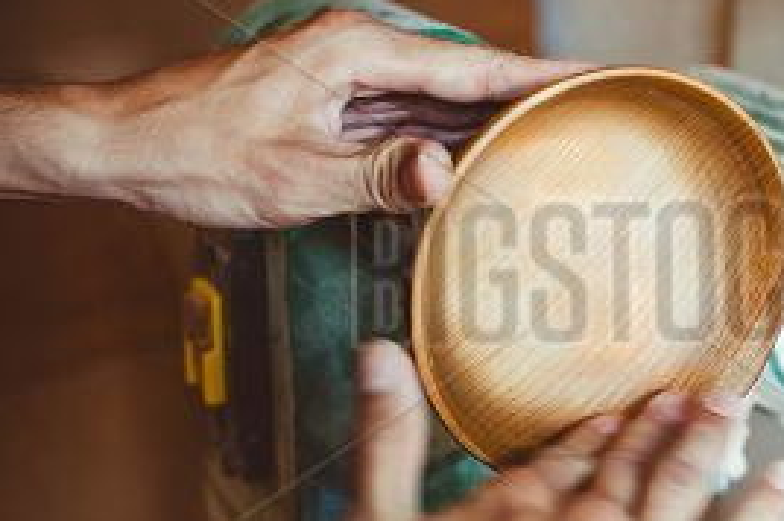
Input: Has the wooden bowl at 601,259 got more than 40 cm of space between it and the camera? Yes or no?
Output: yes
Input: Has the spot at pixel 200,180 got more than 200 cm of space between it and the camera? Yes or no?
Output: no
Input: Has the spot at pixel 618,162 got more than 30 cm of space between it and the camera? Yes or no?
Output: yes
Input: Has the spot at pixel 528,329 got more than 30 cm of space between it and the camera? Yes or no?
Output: yes
